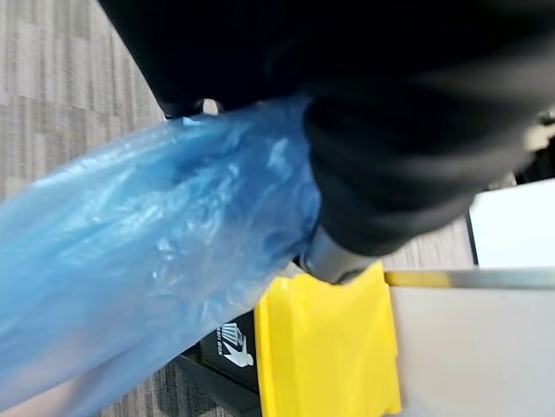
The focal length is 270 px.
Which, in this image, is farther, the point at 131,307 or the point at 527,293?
the point at 527,293

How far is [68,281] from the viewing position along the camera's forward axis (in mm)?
63

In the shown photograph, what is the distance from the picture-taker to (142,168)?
8.8 centimetres

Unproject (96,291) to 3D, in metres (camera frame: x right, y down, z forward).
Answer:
(-0.043, 0.020, 0.066)

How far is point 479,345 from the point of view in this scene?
45.8 centimetres

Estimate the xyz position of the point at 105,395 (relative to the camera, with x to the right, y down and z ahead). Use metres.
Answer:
(-0.056, 0.061, 0.087)

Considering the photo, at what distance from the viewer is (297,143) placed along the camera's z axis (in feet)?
0.313

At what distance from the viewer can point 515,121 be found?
0.175ft

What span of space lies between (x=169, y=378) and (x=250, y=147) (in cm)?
70.8

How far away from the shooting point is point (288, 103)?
9.2cm

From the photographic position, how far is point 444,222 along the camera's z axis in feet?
0.230

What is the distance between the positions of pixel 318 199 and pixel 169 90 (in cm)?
6.4

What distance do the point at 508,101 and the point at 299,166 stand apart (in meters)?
0.059

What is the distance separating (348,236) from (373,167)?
25 millimetres

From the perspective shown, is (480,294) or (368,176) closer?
(368,176)

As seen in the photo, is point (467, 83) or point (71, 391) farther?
point (71, 391)

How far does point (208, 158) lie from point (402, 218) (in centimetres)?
6.4

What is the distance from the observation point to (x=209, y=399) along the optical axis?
0.660 meters

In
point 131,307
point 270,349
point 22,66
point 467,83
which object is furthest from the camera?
point 22,66

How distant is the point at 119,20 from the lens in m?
0.074

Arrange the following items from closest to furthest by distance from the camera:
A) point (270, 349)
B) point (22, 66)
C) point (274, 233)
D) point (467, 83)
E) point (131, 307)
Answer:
point (467, 83) < point (131, 307) < point (274, 233) < point (270, 349) < point (22, 66)

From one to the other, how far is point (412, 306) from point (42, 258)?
0.616 metres

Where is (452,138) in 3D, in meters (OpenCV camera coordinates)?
(0.034, -0.014, 0.054)
